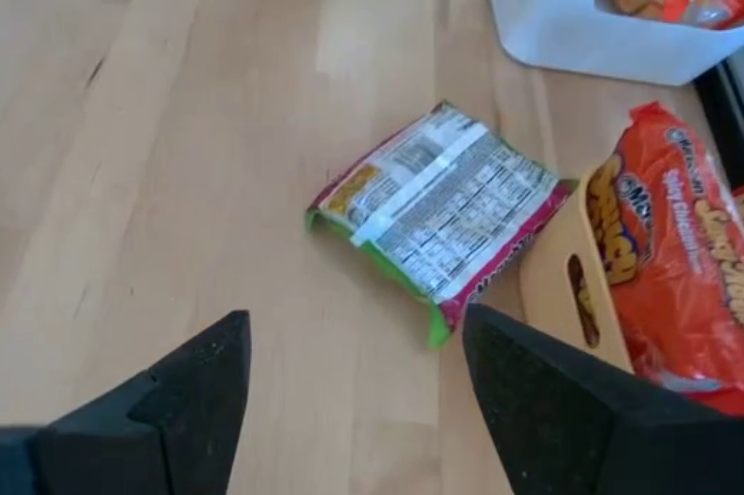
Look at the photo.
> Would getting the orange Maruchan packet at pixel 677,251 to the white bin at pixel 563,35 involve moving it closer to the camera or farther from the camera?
farther
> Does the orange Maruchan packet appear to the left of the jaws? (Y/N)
N
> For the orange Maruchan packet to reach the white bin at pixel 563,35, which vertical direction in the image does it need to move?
up
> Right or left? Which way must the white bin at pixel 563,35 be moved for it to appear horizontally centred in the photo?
left
